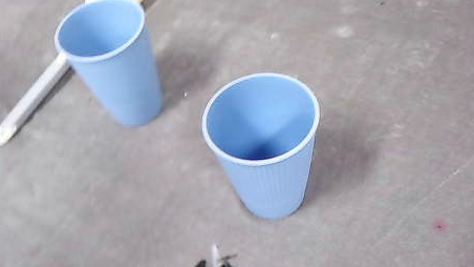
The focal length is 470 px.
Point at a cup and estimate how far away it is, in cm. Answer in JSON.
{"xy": [261, 119], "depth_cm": 39.1}
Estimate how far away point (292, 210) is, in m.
0.403
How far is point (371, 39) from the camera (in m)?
0.493
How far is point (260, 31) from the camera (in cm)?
53.3
